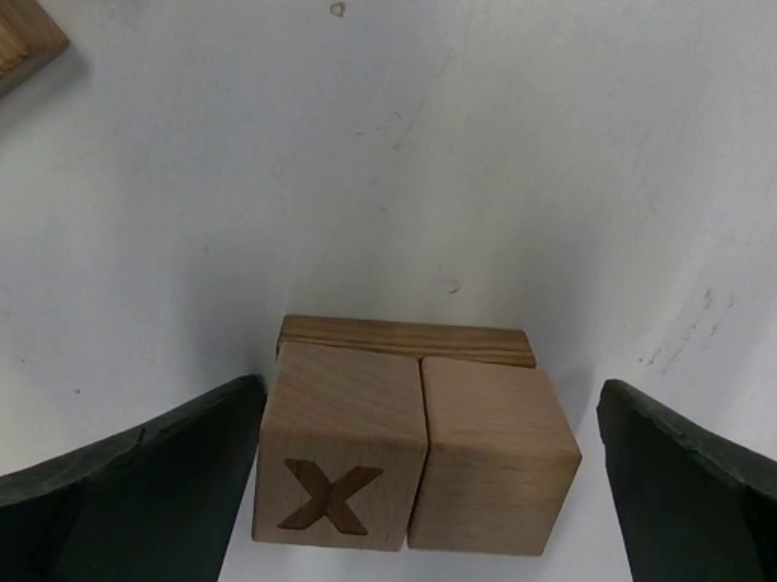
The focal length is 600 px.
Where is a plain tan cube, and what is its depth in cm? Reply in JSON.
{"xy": [506, 456], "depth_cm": 11.1}
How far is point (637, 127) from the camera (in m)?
0.13
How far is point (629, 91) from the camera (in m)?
0.12
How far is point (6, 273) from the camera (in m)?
0.13
